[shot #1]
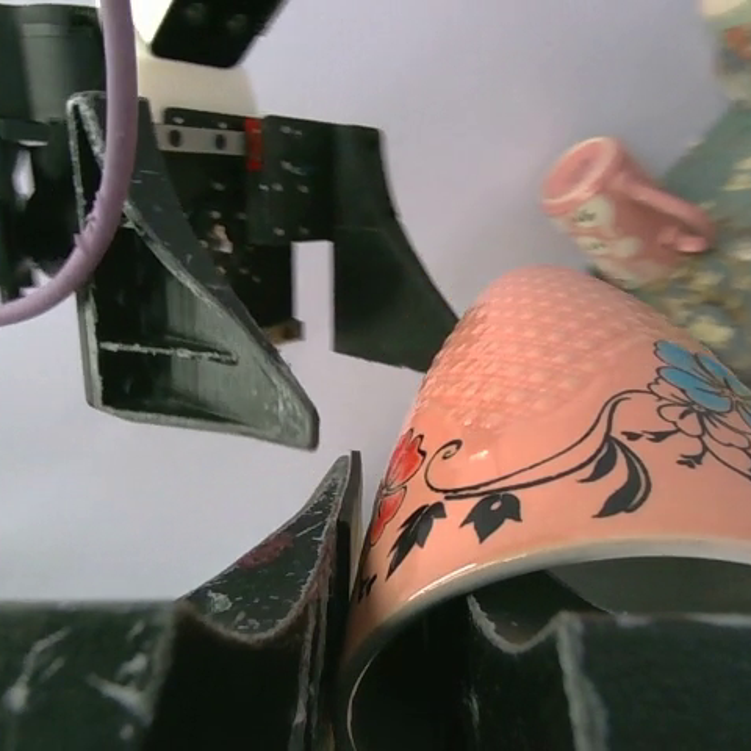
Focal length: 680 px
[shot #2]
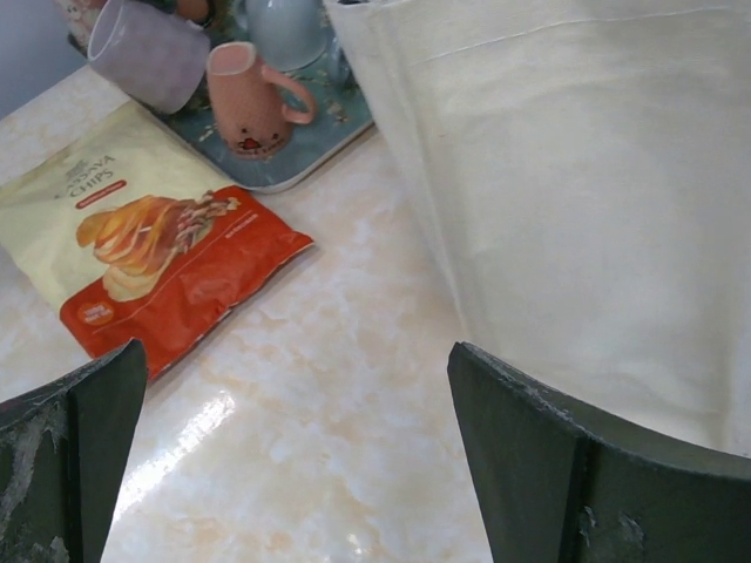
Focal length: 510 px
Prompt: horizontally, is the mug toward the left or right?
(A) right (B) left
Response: B

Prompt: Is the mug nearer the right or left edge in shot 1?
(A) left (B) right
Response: B

